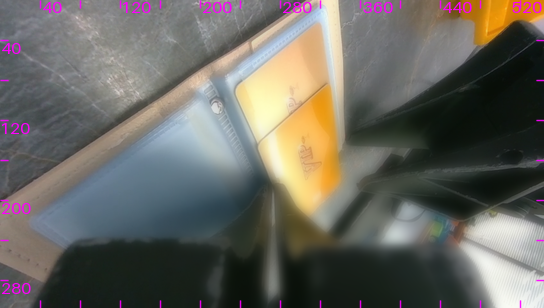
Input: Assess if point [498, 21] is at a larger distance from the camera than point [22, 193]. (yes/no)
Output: yes
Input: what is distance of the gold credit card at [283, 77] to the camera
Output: The z-distance from the camera to the gold credit card at [283, 77] is 122 millimetres.
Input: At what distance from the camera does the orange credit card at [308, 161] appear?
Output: The orange credit card at [308, 161] appears at a camera distance of 161 millimetres.
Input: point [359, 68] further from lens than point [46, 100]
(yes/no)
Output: yes
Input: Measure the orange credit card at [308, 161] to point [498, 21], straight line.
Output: The actual distance between the orange credit card at [308, 161] and point [498, 21] is close to 282 millimetres.
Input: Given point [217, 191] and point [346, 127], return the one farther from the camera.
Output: Comparing point [346, 127] and point [217, 191], the more distant object is point [346, 127].
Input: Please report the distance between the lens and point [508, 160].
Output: The depth of point [508, 160] is 144 millimetres.
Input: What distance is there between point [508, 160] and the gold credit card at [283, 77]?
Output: Going straight from point [508, 160] to the gold credit card at [283, 77] covers 126 millimetres.
